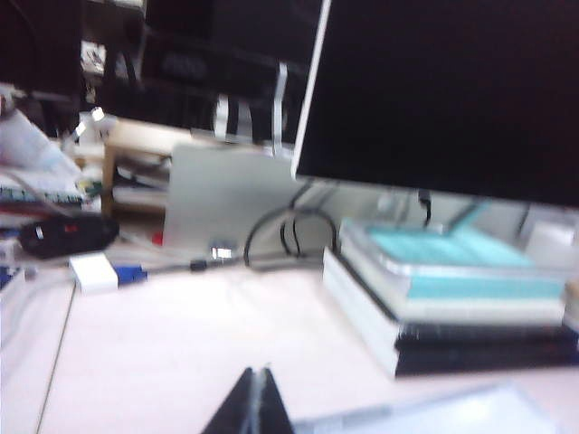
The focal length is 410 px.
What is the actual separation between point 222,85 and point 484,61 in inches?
17.16

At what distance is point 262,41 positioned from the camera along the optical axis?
0.72m

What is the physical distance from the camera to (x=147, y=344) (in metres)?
0.40

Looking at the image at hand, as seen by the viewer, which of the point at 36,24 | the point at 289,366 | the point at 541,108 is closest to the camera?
the point at 289,366

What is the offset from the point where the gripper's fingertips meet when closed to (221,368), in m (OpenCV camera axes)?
(-0.064, 0.107, 0.301)

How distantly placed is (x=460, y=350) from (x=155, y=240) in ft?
1.42

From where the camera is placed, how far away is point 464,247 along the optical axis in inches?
23.11

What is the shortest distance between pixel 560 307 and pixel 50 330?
600mm

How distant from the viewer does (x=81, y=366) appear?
36.0cm

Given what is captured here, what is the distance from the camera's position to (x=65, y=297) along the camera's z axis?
44.5cm

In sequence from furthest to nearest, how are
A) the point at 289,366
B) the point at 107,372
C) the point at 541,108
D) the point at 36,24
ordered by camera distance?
the point at 36,24, the point at 541,108, the point at 289,366, the point at 107,372

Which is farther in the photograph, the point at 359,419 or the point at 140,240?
the point at 140,240

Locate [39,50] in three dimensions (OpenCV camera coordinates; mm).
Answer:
(-354, -231, 565)

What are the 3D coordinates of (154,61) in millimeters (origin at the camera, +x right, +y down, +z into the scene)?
(-234, -256, 675)

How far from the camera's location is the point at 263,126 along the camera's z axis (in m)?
0.79

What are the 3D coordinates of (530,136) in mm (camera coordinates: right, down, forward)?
(288, -100, 510)

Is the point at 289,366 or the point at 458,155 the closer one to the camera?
the point at 289,366

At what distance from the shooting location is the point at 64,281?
0.47m

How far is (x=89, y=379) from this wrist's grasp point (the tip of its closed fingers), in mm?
319

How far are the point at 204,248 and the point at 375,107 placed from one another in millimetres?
325

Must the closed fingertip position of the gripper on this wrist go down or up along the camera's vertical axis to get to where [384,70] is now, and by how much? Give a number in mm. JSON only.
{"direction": "up", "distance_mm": 186}

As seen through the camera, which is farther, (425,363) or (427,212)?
(427,212)

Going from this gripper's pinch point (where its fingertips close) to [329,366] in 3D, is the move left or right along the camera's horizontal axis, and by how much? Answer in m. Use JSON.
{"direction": "right", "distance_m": 0.043}

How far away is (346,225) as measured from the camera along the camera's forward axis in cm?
56.8

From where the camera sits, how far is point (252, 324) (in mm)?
474

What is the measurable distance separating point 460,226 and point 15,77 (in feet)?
2.20

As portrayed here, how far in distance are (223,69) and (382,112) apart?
384 mm
